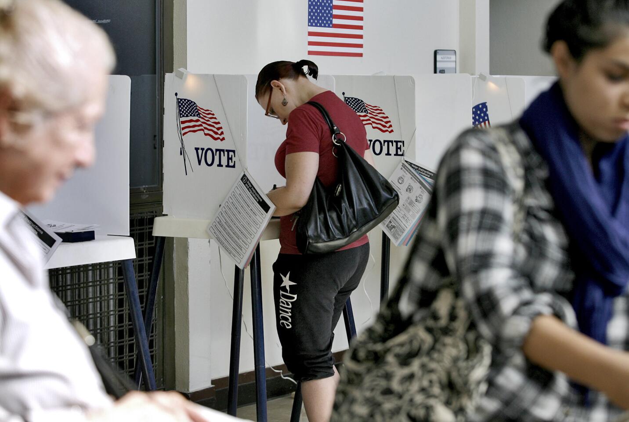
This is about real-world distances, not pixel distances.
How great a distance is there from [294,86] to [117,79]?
2.05ft

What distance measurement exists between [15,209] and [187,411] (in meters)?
0.44

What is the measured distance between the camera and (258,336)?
18.7ft

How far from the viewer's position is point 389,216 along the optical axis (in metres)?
6.75

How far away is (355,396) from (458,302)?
0.22 meters

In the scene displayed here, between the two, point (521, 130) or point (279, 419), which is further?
point (279, 419)

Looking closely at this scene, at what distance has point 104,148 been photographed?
5.47m

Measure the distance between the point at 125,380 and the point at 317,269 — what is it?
2932mm

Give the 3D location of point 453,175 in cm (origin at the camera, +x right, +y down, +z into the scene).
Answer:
(20, -5, 226)

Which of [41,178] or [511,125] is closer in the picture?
[41,178]

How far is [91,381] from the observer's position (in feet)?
6.05

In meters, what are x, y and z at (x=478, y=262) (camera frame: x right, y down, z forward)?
(0.23, 0.07, 2.15)

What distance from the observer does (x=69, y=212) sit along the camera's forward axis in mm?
5547

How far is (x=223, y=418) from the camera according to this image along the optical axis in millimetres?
2145

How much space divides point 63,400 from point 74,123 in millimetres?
314

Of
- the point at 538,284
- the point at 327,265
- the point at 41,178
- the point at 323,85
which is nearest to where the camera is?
the point at 41,178

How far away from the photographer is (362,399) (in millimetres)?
2318

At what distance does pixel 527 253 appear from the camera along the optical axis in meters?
2.26

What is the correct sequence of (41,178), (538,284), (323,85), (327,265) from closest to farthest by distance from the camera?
1. (41,178)
2. (538,284)
3. (327,265)
4. (323,85)

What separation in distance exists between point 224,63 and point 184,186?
55.7 inches

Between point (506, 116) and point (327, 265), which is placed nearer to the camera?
point (327, 265)

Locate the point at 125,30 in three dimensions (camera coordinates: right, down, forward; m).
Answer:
(-0.82, -0.78, 6.81)

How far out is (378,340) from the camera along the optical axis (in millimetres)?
2459
